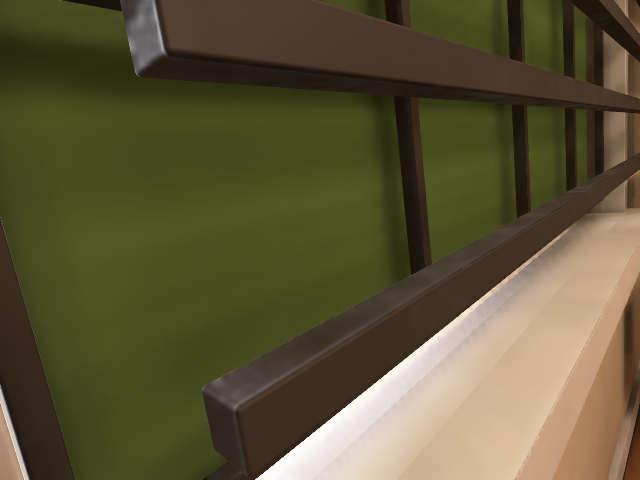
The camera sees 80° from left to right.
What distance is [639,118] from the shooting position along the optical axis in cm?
143.3

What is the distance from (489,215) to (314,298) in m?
0.42

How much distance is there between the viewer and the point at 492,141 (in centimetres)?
64.4

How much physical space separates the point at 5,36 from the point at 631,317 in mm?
1864

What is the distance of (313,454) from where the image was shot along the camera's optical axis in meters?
0.34

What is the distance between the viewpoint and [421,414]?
37.5 cm

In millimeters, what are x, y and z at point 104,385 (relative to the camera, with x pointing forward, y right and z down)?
(230, -130, 88)

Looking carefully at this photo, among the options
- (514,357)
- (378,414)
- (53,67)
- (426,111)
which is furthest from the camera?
(426,111)

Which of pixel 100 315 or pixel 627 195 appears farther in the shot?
pixel 627 195

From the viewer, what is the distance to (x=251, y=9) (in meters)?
0.12

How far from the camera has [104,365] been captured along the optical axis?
9.06 inches

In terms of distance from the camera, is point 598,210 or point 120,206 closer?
point 120,206

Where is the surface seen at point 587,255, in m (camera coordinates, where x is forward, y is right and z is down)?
(0.796, 0.559, 0.032)

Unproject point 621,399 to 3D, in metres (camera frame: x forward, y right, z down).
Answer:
(1.301, 1.029, 0.545)

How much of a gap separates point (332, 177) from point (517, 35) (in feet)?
1.58

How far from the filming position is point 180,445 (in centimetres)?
26.6

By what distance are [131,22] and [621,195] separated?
4.665 ft

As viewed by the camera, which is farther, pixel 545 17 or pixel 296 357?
pixel 545 17

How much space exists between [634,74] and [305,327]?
1577mm

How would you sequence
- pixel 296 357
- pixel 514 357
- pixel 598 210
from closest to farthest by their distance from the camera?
pixel 296 357 < pixel 514 357 < pixel 598 210

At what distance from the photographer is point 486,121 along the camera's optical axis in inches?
24.55

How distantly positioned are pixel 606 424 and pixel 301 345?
1.33 meters

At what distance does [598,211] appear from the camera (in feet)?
3.94
